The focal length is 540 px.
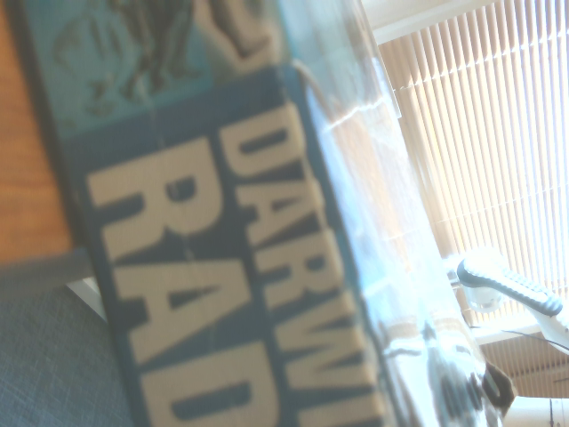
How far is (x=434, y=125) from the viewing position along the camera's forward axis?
158.8cm

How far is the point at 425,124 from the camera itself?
62.46 inches

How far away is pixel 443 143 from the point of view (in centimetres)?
161.8

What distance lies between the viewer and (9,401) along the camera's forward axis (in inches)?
58.93
